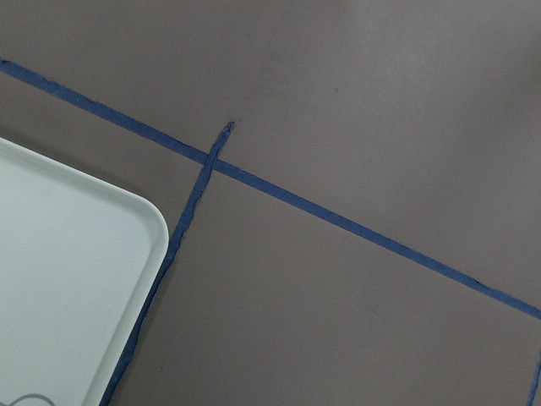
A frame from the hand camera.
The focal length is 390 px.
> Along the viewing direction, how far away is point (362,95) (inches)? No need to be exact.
Point (362,95) sits about 15 inches away.
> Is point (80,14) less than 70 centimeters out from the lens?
Yep
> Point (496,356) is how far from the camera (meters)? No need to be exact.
Roughly 0.40 meters.
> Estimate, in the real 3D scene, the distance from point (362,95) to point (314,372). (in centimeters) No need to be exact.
Looks like 26 centimeters.
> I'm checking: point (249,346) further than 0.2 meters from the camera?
Yep
